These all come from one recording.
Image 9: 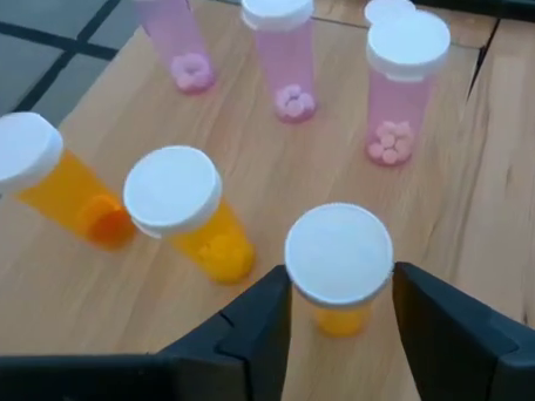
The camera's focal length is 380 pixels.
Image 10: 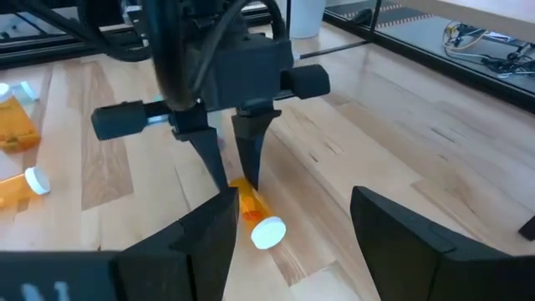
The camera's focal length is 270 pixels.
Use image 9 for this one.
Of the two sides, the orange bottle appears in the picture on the left.
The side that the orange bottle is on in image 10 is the left.
